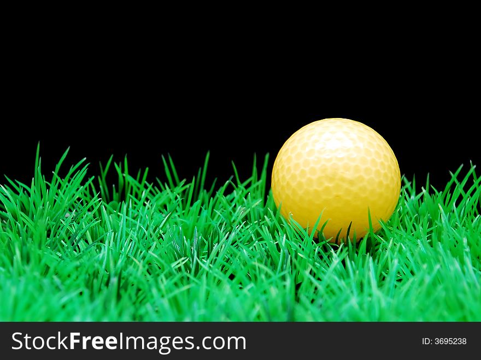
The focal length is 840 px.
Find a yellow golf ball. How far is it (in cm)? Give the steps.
Pixel: (336, 177)
Opposite edges: (274, 166), (399, 189)
Size in pixels = sqrt((399 - 274)^2 + (189 - 166)^2) = 127 px
Real size: about 4.3 cm
Depth = focal length * real size / size in pixels = 840 * 4.3 / 127 = 28.4 cm
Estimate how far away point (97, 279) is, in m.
0.252
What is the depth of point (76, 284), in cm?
24.9
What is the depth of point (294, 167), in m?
0.282
